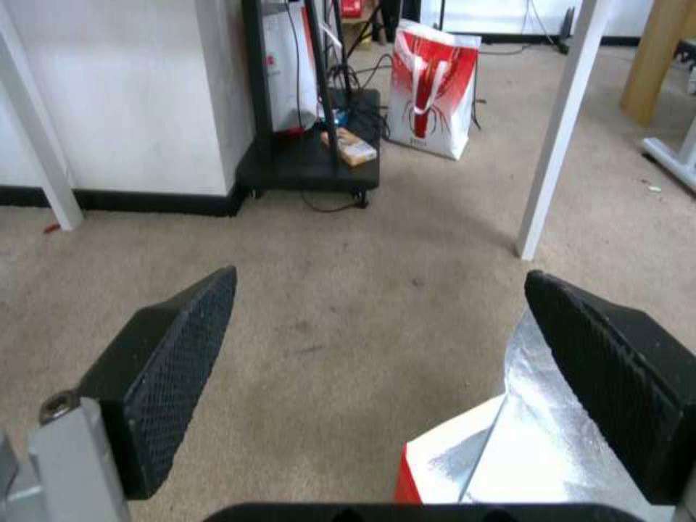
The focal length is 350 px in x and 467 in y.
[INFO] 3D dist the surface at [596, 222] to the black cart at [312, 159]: 84.7 cm
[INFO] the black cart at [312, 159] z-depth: 107.4 cm
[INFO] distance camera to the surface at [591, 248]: 92.1 cm
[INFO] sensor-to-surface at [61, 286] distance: 80.7 cm
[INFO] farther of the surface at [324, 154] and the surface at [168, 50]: the surface at [324, 154]
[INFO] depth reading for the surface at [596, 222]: 101.4 cm
